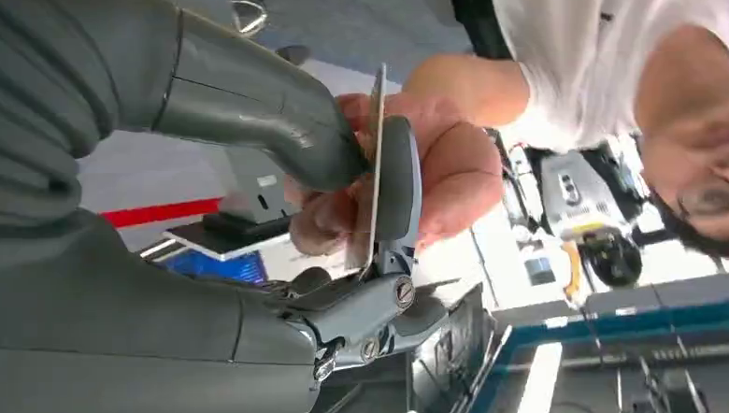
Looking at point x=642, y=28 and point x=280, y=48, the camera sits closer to point x=642, y=28.
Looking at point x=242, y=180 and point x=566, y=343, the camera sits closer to point x=242, y=180.
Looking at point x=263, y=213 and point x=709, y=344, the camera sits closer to point x=263, y=213.
